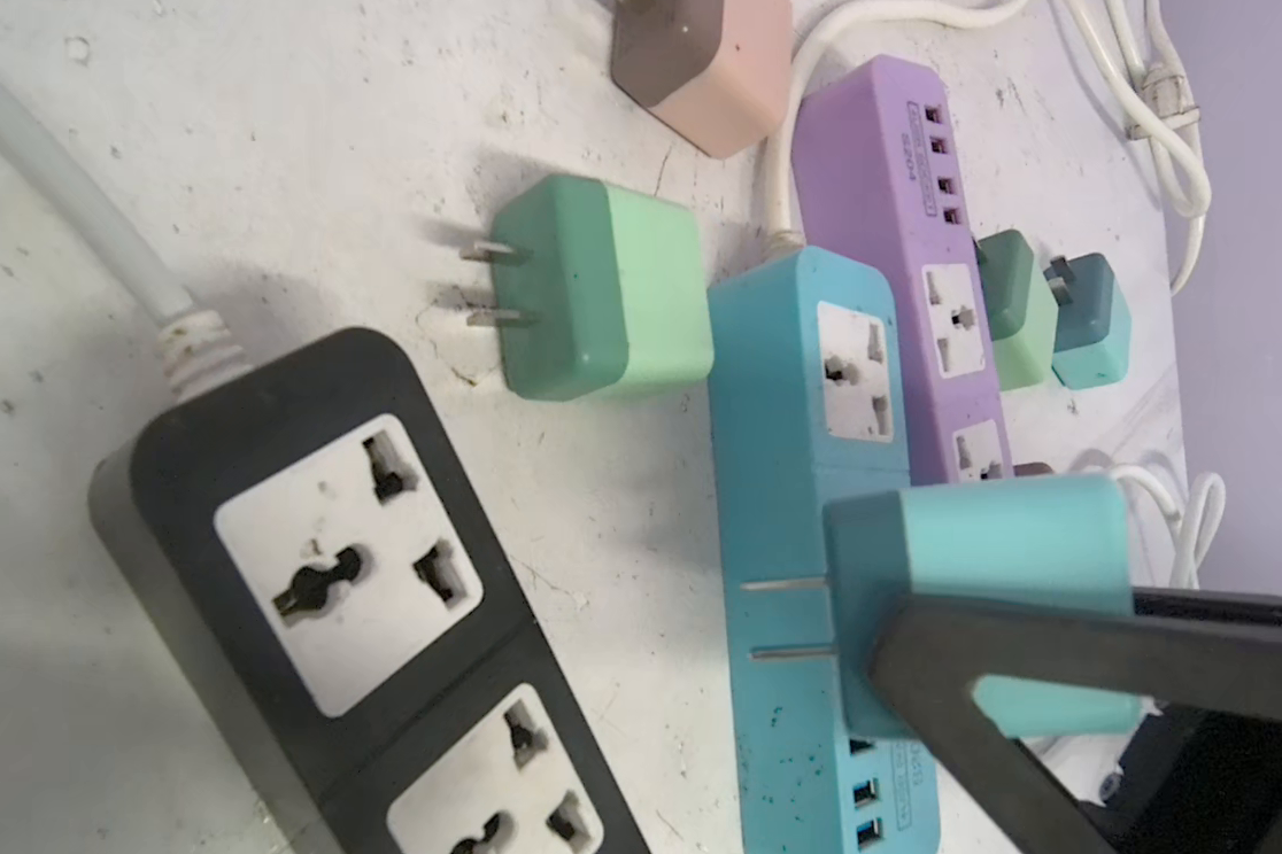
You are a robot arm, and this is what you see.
When the black power strip near (x=290, y=520) is moved to the blue power strip near (x=803, y=387), does it go right or left in the photo?
[A] left
[B] right
=> B
To put the teal plug near (x=596, y=310) where the blue power strip near (x=803, y=387) is, should it go right or left in the photo?
[A] left
[B] right
=> B
Starting at the black power strip near (x=290, y=520) in the picture, would you move down or up to reach the teal plug near (x=596, y=310)?
[A] down
[B] up
=> B
Relative to where the black power strip near (x=290, y=520) is, is the blue power strip near (x=803, y=387) farther from the lens or closer to it?
[A] farther
[B] closer
=> A
